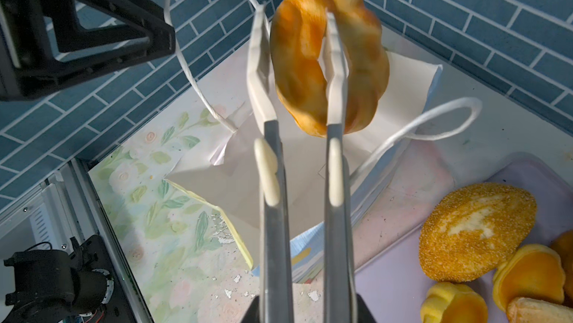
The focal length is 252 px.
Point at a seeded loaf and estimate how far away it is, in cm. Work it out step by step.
Location: (476, 227)
Edge pixels: (433, 279), (511, 185)
Size in pixels = √((511 - 433)² + (279 - 185)²) = 122 px
Real size ≈ 16.3 cm
Depth = focal length · real size / size in pixels = 252 · 16.3 / 122 = 33.7 cm
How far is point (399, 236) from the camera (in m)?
0.408
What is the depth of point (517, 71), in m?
0.430
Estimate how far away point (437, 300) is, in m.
0.318
